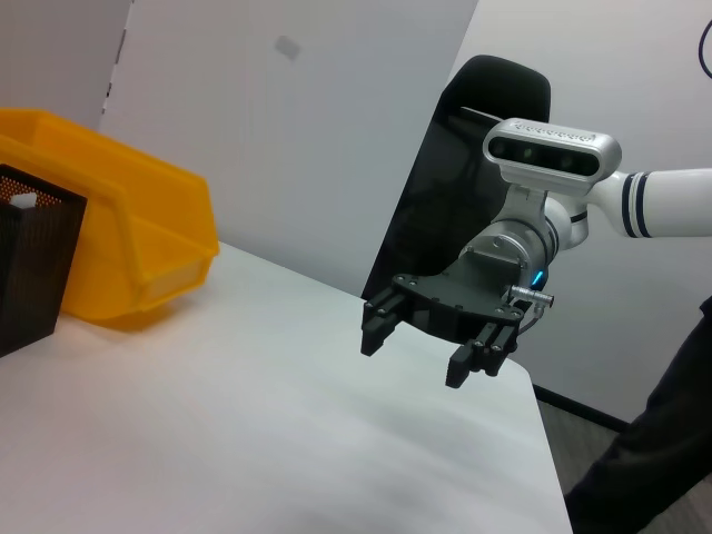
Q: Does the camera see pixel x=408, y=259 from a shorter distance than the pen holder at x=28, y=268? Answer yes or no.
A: No.
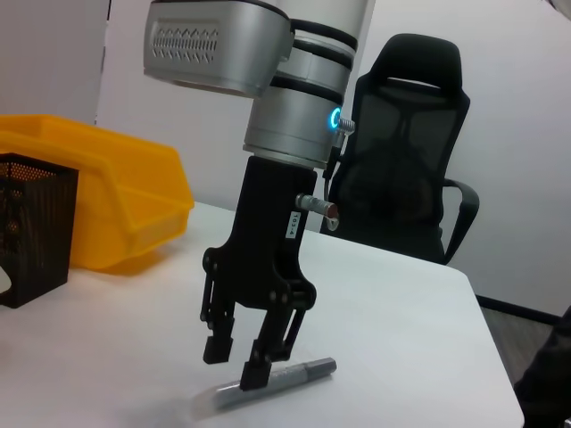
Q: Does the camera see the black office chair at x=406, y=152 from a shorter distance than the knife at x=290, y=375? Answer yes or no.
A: No.
